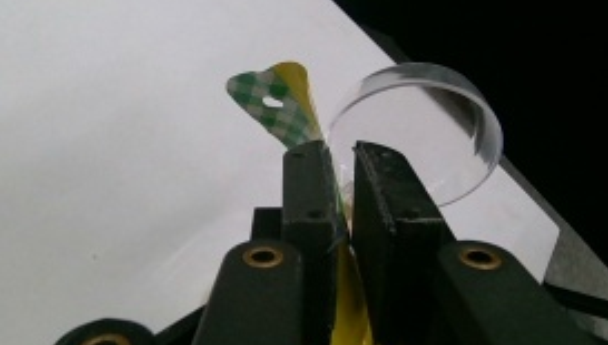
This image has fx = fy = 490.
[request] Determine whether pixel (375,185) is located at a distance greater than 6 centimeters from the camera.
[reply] Yes
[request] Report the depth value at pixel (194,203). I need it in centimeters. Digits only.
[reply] 32.1
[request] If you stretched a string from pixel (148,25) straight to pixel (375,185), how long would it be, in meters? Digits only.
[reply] 0.331
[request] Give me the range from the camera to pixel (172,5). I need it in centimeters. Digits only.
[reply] 39.5
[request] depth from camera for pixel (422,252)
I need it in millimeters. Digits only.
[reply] 81
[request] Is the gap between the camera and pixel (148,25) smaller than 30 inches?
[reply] Yes
